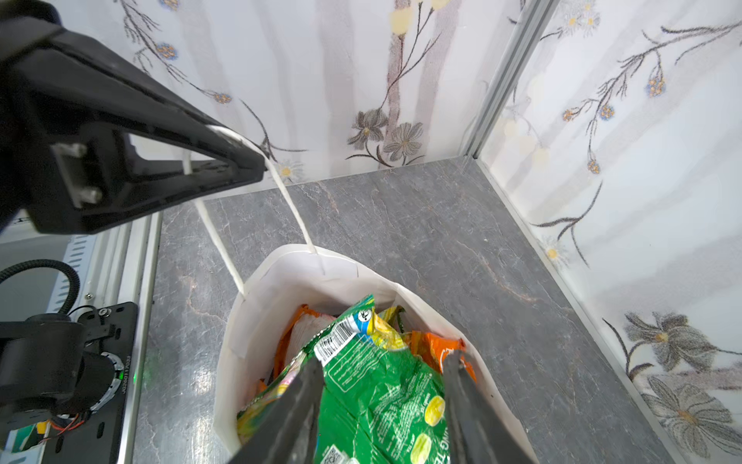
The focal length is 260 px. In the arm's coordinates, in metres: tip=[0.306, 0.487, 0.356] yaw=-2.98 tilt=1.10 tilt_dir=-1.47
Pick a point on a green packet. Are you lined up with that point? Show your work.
Green packet: pixel (373, 386)
Going straight down, the gripper lands at: (361, 398)
Error right in the picture: about 0.008 m
Error up in the picture: about 0.007 m
Picture right, in the arm's axes = (cos(yaw), sin(yaw)) = (cos(-2.98), sin(-2.98)) = (-0.987, -0.161)
Picture up, in the arm's axes = (-sin(yaw), cos(yaw)) = (0.161, -0.987)
Move = error right * picture right + error up * picture up = 0.008 * (-0.987, -0.161) + 0.007 * (0.161, -0.987) = (-0.007, -0.008) m
Target = tip + move = (0.306, 0.487) + (-0.007, -0.008) = (0.299, 0.479) m
Distance to move = sqrt((-0.007)^2 + (-0.008)^2) = 0.011 m
Lined up (within 0.02 m)? 0.011 < 0.02, so yes
